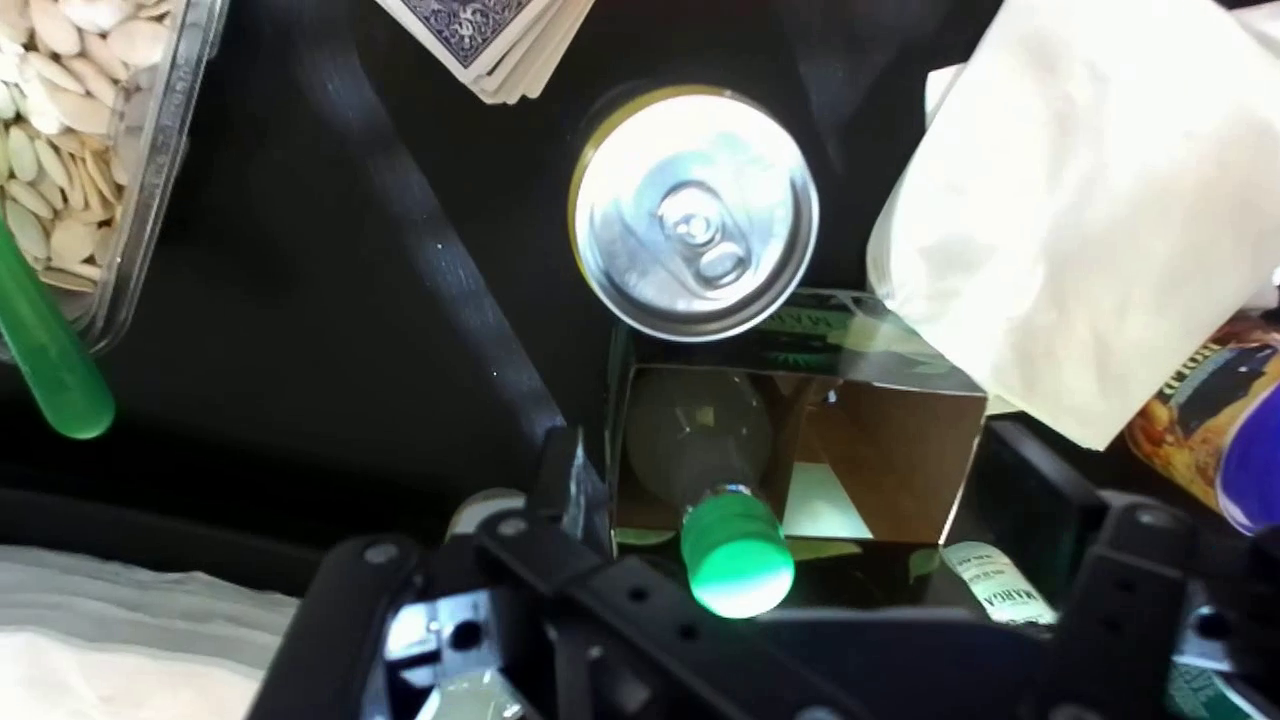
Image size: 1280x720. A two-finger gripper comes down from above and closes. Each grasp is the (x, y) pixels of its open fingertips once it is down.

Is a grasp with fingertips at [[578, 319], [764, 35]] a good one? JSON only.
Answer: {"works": true}

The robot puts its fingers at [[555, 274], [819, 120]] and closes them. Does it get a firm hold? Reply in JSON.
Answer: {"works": true}

